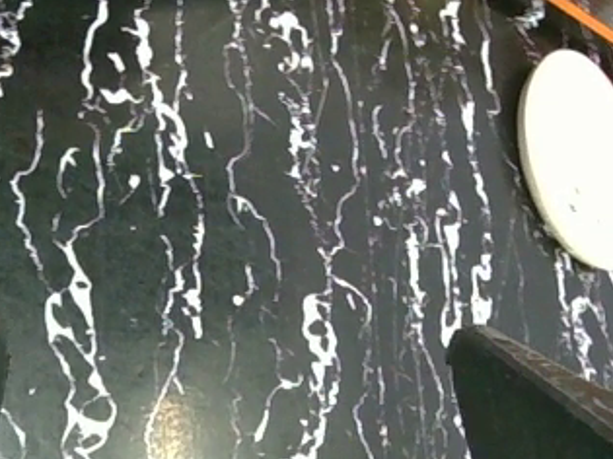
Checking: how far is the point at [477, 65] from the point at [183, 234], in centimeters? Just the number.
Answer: 34.5
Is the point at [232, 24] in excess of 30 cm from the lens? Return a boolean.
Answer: true
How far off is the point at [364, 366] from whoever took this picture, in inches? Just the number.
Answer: 19.3
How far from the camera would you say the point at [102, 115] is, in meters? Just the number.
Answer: 0.397
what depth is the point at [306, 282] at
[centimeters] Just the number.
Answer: 47.0
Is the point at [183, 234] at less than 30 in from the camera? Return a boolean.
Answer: true
